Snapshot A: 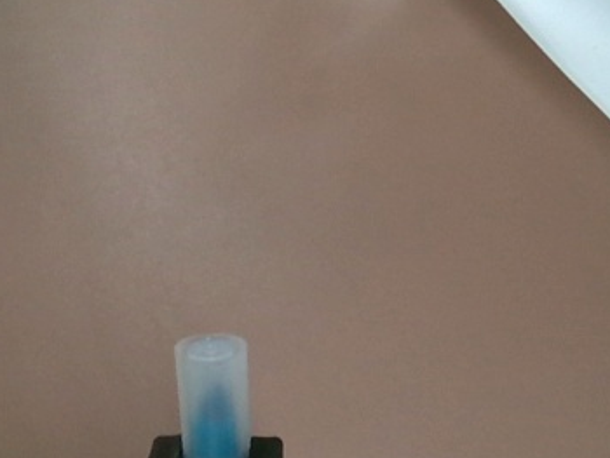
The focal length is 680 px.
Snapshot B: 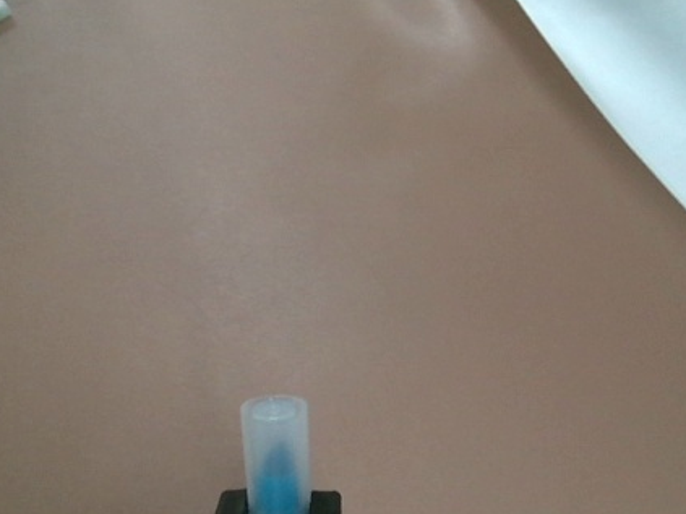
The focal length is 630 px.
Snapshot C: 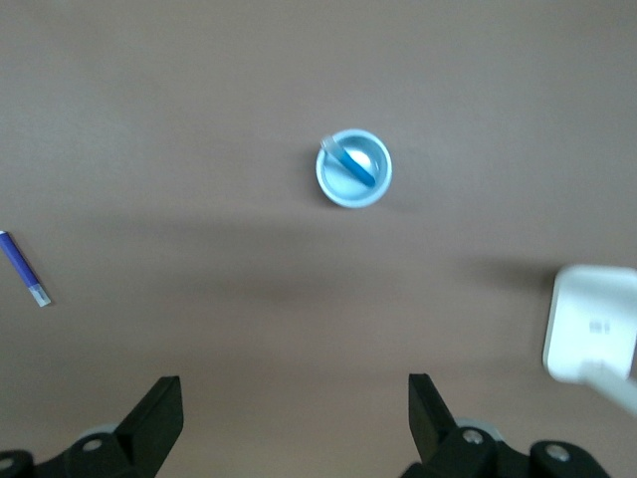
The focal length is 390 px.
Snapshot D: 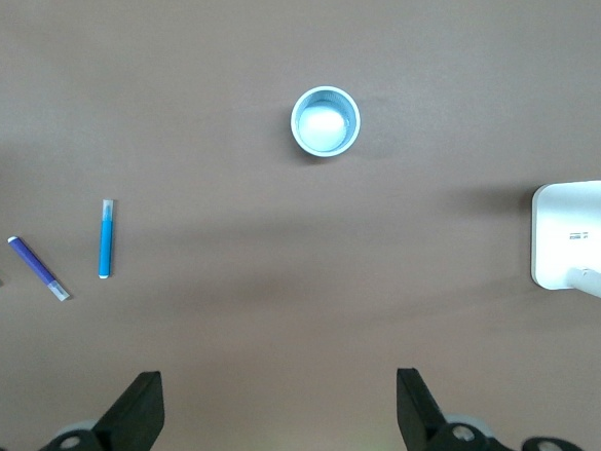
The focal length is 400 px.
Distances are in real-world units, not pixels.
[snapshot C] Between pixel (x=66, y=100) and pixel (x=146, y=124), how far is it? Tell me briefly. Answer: That's roughly 12.4cm.
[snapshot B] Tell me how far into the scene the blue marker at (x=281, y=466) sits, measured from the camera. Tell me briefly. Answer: Depth: 14.0cm.
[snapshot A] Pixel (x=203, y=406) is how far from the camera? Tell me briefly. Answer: 14.1cm.
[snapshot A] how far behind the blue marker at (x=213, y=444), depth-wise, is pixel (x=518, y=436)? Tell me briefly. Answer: 21.9cm more distance.
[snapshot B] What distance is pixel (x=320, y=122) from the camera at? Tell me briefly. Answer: Roughly 50.6cm from the viewpoint.
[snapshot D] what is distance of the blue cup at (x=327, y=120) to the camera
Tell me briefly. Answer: Around 60.2cm.
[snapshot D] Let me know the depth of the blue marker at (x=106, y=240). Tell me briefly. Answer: 64.7cm.
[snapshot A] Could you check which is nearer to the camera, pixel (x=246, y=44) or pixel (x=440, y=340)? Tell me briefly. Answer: Pixel (x=440, y=340) is closest.
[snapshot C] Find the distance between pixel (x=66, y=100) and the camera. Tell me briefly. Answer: About 55.7cm.
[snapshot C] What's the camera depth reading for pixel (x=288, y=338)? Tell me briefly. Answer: That's 59.6cm.
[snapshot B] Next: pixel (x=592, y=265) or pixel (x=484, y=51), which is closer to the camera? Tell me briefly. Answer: That would be pixel (x=592, y=265).
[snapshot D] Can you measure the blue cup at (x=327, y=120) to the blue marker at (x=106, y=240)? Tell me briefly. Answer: Around 40.2cm.
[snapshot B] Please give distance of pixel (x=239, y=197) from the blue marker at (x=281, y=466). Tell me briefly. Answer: About 33.1cm apart.
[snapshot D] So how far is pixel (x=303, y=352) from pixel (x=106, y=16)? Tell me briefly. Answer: I get 61.2cm.
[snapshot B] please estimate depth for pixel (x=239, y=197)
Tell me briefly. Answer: Estimated at 45.2cm.
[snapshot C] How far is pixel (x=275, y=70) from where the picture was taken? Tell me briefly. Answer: 53.8cm.
